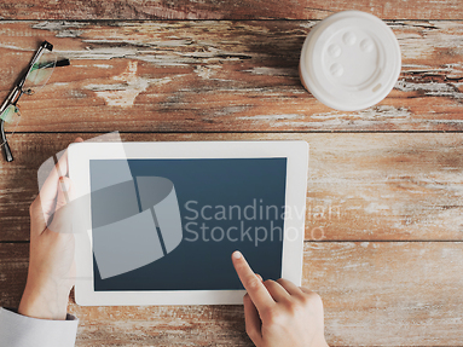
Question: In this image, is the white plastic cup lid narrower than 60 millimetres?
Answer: No.

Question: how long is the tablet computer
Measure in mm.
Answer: 234 millimetres.

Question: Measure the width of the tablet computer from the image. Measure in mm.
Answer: 163 millimetres.

